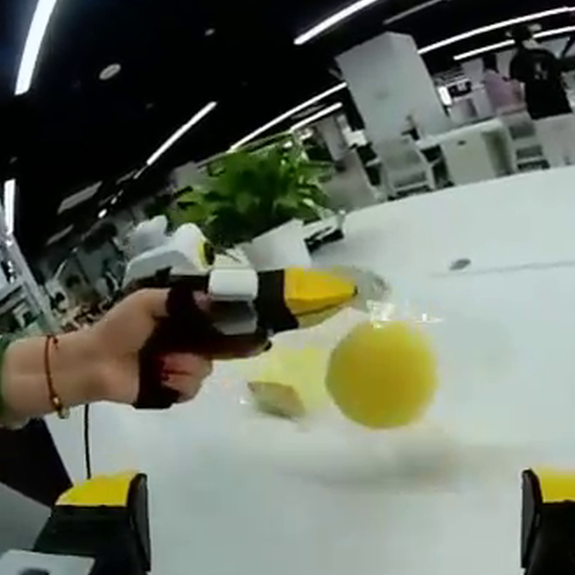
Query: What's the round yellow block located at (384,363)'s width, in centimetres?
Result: 7.5 centimetres
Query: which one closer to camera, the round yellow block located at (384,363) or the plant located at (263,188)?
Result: the round yellow block
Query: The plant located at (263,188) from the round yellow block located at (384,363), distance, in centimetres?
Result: 63.8 centimetres
